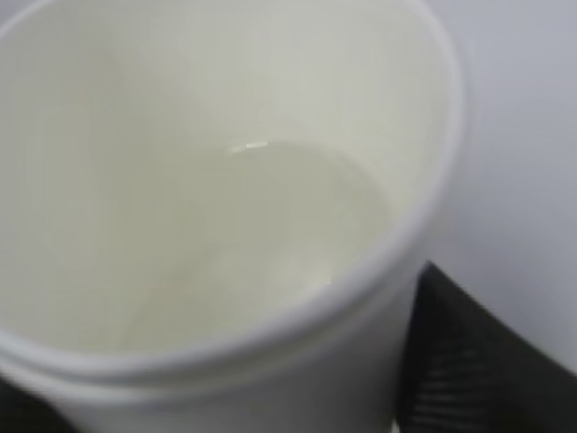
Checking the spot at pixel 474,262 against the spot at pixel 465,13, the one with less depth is the spot at pixel 474,262.
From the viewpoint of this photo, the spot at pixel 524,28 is 0.257 m away.
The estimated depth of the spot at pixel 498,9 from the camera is 0.268 m.
